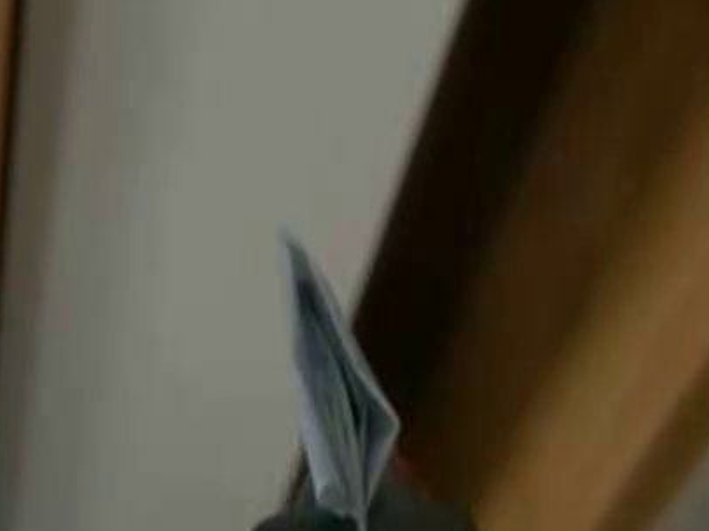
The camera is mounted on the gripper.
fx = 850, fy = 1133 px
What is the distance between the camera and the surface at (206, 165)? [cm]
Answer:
32.9 cm
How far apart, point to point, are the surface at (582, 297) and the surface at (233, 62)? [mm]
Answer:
330 mm
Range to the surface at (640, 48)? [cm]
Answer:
54.9 cm
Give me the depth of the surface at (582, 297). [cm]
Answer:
57.0 cm
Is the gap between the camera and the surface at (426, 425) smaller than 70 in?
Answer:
Yes
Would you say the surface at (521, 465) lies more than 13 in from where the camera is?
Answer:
Yes
